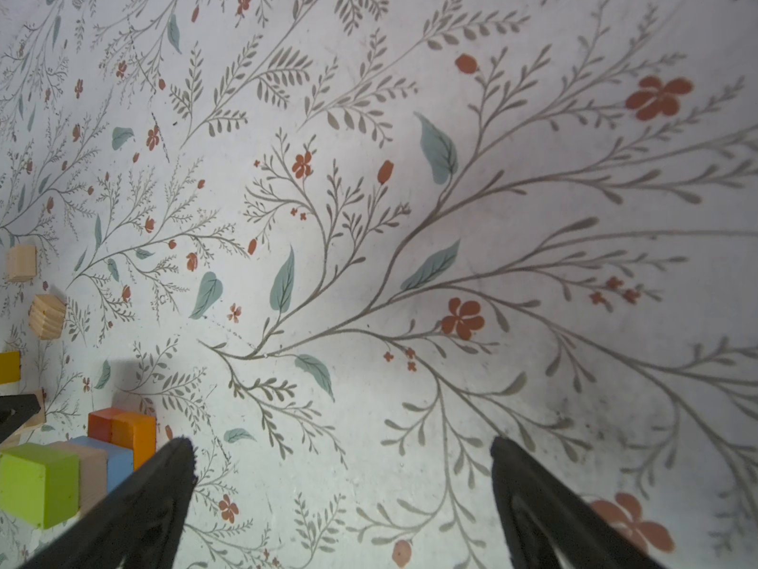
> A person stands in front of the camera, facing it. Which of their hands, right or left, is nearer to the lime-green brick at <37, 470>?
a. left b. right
b.
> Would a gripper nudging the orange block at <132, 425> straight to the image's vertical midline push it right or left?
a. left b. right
b.
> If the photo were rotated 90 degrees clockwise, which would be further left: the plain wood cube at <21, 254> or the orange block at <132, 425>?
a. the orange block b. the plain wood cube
a.
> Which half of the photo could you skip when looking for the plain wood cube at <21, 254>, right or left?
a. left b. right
b.
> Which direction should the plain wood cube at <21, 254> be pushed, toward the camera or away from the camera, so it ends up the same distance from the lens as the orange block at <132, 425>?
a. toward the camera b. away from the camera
a.
